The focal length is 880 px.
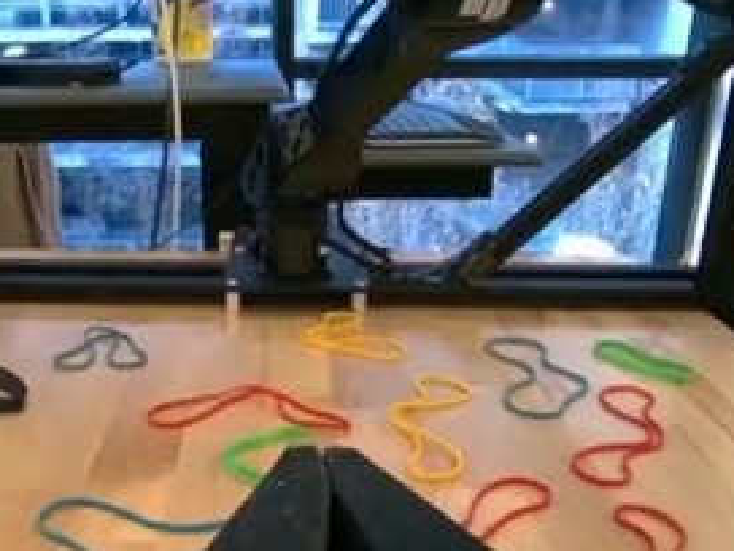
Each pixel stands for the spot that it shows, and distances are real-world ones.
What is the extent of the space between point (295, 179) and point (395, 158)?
465 mm

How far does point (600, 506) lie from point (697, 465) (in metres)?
0.083

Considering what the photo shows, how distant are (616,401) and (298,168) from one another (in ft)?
0.945

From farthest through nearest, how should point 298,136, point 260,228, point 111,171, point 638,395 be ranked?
1. point 111,171
2. point 260,228
3. point 298,136
4. point 638,395

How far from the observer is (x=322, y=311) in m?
0.738

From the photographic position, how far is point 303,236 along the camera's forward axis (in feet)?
2.473

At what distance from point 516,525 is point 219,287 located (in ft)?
1.265

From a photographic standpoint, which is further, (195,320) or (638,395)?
(195,320)

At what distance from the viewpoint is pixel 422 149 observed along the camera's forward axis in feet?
3.827

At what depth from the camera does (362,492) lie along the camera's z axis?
91 millimetres

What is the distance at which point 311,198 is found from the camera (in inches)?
29.03

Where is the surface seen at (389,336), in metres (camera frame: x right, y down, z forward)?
(0.015, 0.048, 0.696)

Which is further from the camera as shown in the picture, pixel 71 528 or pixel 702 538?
pixel 702 538

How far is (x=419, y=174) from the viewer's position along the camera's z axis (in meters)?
1.167

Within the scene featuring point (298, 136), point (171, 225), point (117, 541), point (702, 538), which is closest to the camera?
point (117, 541)

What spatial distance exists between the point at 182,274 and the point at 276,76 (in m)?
0.475

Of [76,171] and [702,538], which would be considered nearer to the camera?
[702,538]

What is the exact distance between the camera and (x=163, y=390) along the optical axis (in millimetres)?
570

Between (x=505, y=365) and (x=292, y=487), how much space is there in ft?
1.862

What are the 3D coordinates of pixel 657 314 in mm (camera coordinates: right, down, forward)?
(238, 35, 781)

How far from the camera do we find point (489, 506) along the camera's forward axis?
45.9 centimetres

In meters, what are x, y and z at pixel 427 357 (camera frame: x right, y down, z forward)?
(0.042, 0.061, 0.656)

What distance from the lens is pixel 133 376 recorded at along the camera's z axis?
0.591m
